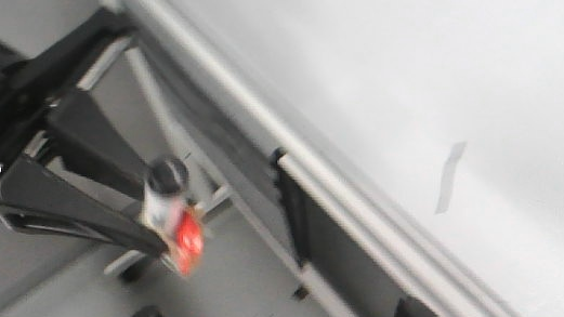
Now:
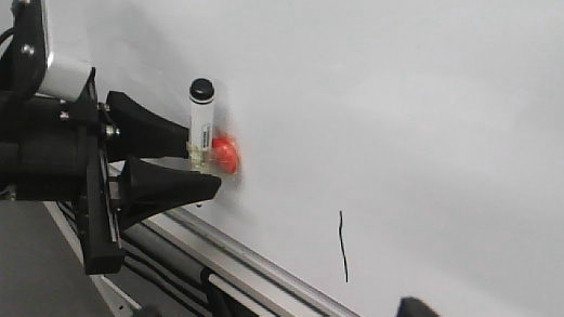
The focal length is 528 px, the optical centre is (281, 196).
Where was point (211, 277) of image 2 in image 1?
[284, 158]
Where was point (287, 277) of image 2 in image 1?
[370, 186]
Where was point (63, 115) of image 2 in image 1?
moved
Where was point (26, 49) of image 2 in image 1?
out of view
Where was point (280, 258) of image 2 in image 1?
[368, 166]
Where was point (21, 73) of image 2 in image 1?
moved
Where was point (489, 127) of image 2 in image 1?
out of view
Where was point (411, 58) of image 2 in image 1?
out of view
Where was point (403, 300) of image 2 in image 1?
on the gripper
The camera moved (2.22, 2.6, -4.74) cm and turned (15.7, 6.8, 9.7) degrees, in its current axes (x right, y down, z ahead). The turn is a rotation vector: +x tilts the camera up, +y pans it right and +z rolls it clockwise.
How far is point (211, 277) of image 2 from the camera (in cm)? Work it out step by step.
Same point in image 1: (284, 158)
Lens distortion: small
Corrected for the turn = (284, 158) rotated by (-15.7, -6.8, -9.7) degrees = (226, 309)
Shift in y = 309 − 277 = 32 px
Pixels from centre = 309 − 196 = 113 px
Depth = (focal length × move down − pixels from centre × move ahead) ÷ shift = (528 × 2.6 − 113 × (-4.74)) ÷ 32 = (1372.8 − (-535.62)) ÷ 32 = 1908.42 ÷ 32 = 59.6 cm
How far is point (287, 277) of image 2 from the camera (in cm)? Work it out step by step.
Same point in image 1: (370, 186)
Lens distortion: small
Corrected for the turn = (370, 186) rotated by (-15.7, -6.8, -9.7) degrees = (318, 322)
Shift in y = 322 − 277 = 45 px
Pixels from centre = 322 − 196 = 126 px
Depth = (focal length × move down − pixels from centre × move ahead) ÷ shift = (528 × 2.6 − 126 × (-4.74)) ÷ 45 = (1372.8 − (-597.24)) ÷ 45 = 1970.04 ÷ 45 = 43.8 cm
